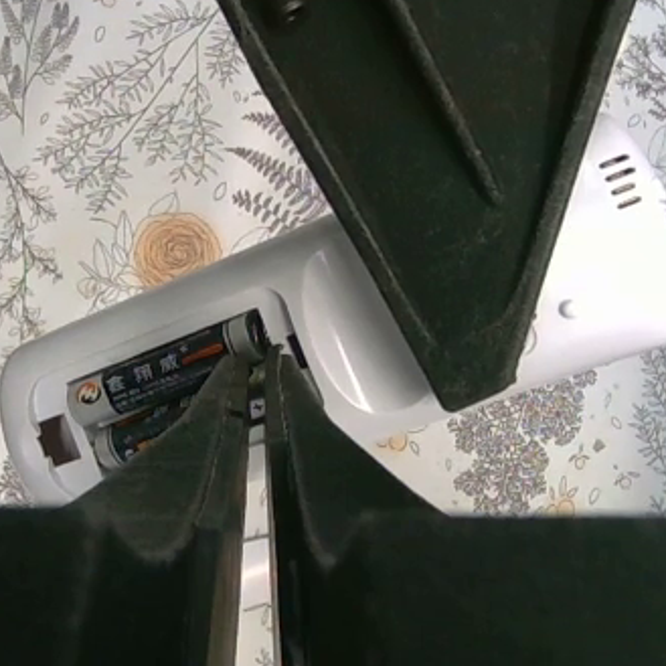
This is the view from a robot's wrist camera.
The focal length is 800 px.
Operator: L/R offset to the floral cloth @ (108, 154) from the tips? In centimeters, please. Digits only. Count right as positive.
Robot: -6.9
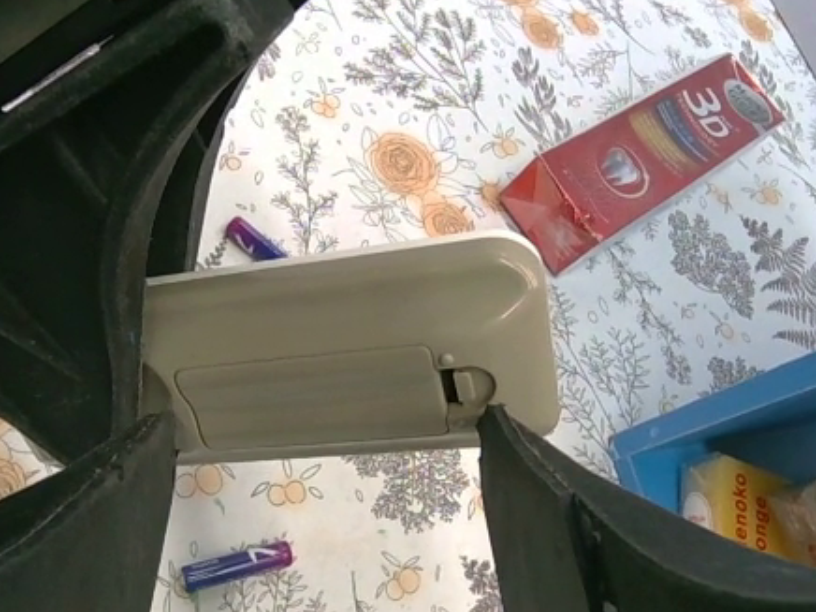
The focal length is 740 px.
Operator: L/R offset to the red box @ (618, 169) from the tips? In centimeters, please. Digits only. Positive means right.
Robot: +15.0
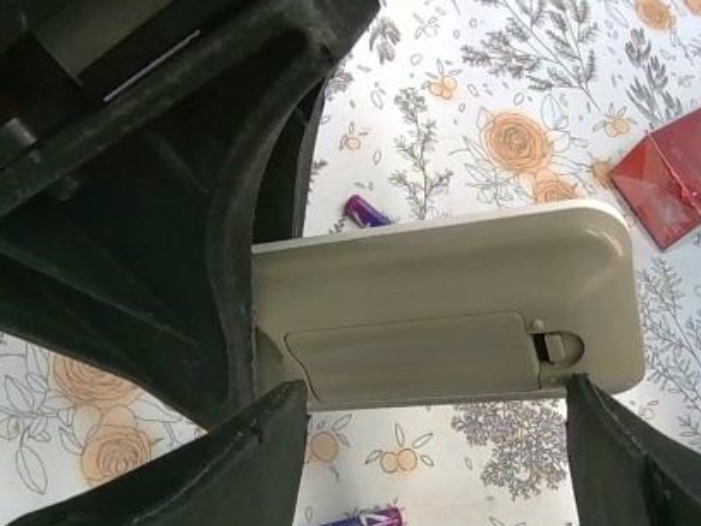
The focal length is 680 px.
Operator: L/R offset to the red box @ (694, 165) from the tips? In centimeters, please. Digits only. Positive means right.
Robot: +13.2
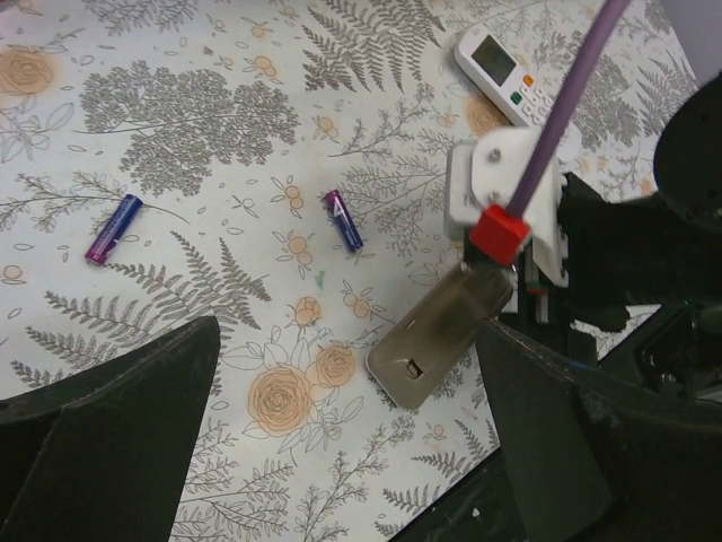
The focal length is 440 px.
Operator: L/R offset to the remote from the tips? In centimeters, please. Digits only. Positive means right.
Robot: +13.9
